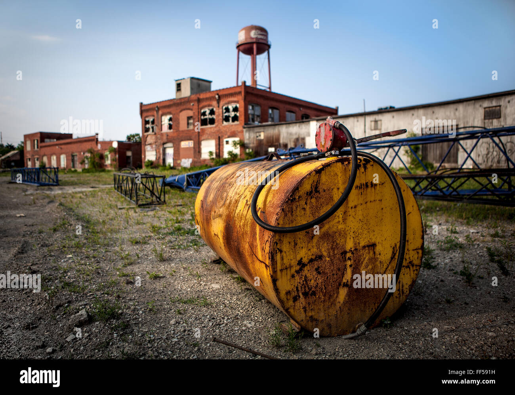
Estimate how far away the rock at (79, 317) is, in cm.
294.3
